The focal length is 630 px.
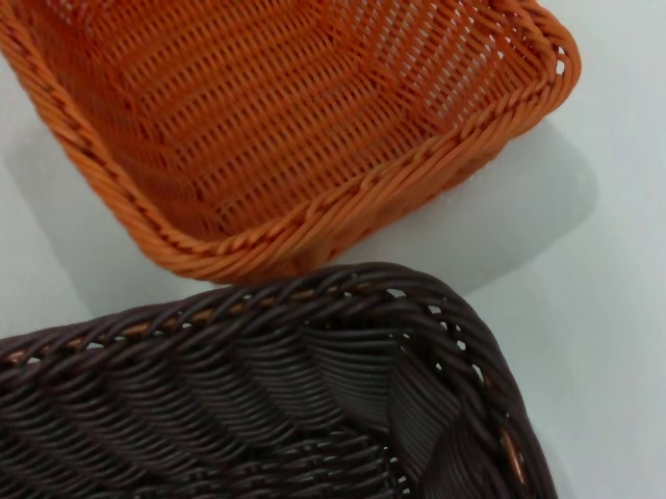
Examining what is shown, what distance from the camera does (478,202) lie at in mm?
370

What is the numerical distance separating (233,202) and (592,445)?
0.735 ft

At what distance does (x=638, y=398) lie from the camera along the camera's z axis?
0.322 m

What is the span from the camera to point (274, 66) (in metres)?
0.393

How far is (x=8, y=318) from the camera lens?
12.76 inches

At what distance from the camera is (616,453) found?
312 millimetres

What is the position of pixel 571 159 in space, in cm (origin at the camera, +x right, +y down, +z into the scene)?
(13.9, -5.5, 38.0)

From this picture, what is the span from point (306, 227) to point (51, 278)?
0.162 metres

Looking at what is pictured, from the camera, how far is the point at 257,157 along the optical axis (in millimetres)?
365

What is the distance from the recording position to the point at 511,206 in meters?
0.368

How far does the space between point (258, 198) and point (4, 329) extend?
0.146 meters

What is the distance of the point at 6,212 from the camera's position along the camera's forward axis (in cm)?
35.4

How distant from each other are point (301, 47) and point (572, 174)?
0.184 m

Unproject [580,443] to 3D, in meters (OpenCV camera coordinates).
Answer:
(0.118, 0.095, 0.313)

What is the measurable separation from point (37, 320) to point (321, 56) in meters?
0.225

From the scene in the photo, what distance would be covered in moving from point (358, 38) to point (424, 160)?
0.162 meters

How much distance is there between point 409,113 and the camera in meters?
0.378

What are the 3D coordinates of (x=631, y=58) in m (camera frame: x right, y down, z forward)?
(0.188, -0.124, 0.411)
